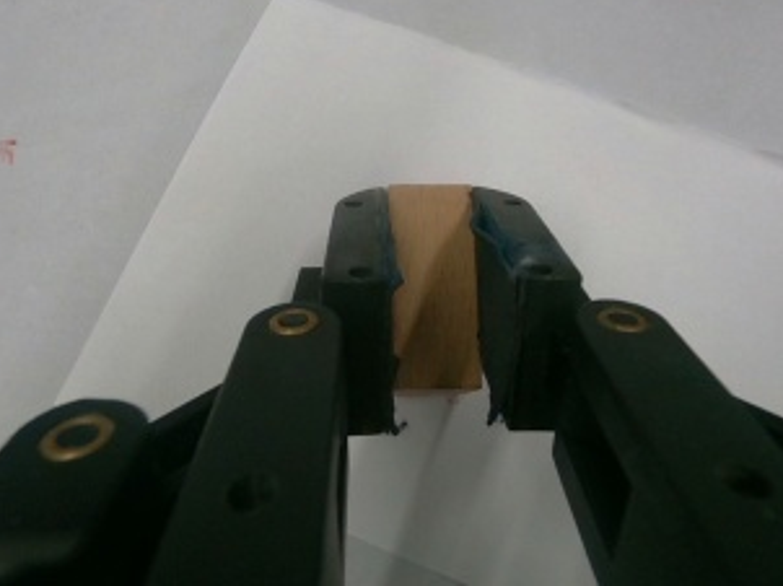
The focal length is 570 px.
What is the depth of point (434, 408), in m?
0.113
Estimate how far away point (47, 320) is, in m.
0.117
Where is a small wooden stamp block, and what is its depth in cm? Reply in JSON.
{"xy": [436, 289], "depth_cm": 9.6}
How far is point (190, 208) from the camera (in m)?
0.123
